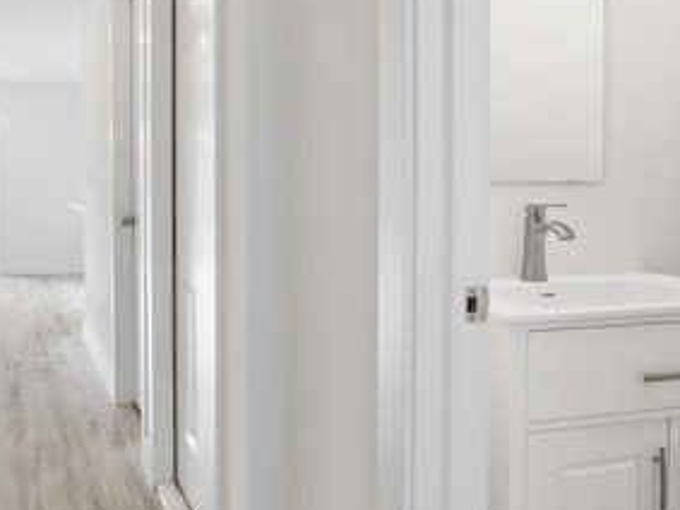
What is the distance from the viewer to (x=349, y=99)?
1381 mm

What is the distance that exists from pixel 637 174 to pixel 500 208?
0.47m

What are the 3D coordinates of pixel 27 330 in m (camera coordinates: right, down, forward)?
(-2.34, 0.57, 5.62)

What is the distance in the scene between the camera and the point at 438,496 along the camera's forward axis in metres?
1.23

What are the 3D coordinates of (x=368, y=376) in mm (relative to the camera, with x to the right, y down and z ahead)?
(42, 202, 1361)

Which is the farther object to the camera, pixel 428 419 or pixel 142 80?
pixel 142 80

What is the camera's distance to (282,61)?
1669 mm

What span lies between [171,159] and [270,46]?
1134 mm

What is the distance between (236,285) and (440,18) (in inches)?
32.4

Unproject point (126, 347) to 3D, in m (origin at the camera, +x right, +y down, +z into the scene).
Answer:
(-1.05, 0.45, 3.76)

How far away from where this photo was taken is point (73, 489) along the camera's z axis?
274 cm

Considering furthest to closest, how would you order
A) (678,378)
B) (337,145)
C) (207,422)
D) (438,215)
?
(207,422) → (678,378) → (337,145) → (438,215)

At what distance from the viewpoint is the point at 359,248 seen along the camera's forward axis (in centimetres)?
137

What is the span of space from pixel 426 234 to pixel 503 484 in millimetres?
648

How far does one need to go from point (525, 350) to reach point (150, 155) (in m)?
1.55

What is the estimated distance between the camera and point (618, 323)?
1648 millimetres

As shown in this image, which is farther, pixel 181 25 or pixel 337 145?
pixel 181 25

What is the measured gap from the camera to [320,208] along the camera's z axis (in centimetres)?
152

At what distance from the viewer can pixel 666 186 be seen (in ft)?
7.86

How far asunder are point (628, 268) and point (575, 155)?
36 cm

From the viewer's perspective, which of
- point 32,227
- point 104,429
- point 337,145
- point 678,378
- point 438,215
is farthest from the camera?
point 32,227

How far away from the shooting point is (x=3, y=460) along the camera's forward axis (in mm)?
2966
